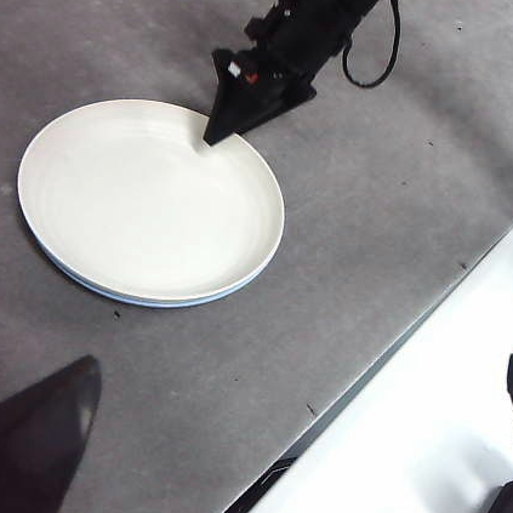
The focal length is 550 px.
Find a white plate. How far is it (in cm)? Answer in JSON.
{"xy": [153, 216], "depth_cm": 45.9}
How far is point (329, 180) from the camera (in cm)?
54.6
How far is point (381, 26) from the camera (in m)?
0.734
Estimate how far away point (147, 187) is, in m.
0.472
